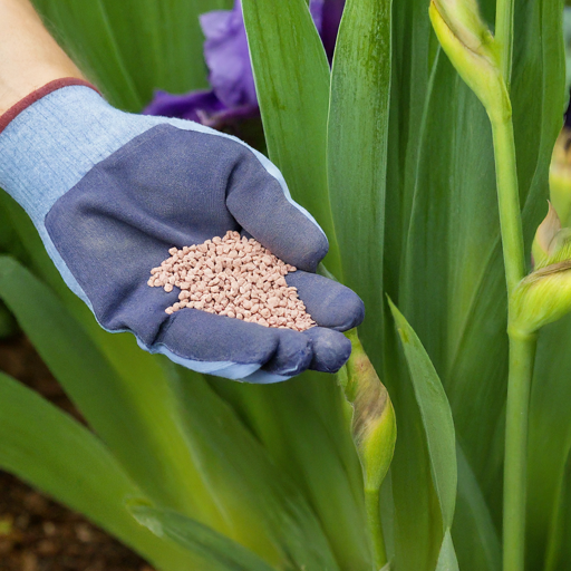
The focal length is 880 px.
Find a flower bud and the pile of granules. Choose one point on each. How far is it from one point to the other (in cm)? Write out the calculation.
Flower bud: pixel (369, 415), depth ~ 42.6 cm
Pile of granules: pixel (232, 283), depth ~ 48.5 cm
Offset across the image ~ 9.4 cm
Depth offset = 48.5 - 42.6 = 5.9 cm
Total distance = sqrt(offset across the image**2 + depth offset**2) = sqrt(9.4**2 + 5.9**2) = 11.1 cm
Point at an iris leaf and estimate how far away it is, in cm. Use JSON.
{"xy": [432, 416], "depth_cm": 42.8}
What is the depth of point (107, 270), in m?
0.486
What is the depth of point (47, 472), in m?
0.607
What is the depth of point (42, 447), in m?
0.597
